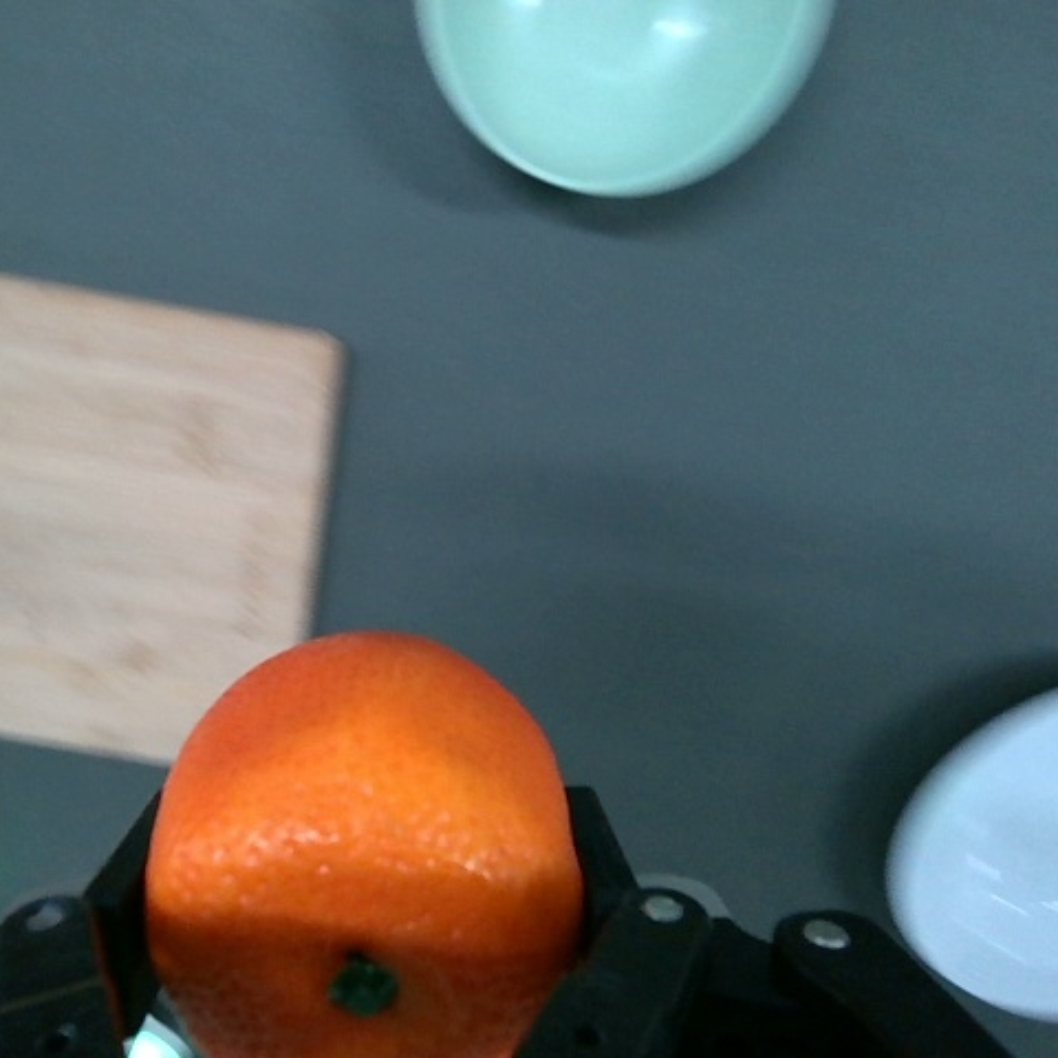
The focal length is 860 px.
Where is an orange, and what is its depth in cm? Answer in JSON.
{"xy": [364, 880], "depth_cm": 11.1}
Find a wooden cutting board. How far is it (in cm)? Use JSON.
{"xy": [20, 508], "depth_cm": 40.8}
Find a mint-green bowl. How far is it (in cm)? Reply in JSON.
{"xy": [609, 98], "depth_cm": 32.9}
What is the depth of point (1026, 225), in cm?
35.4
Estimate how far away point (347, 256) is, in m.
0.37
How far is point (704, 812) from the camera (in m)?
0.47
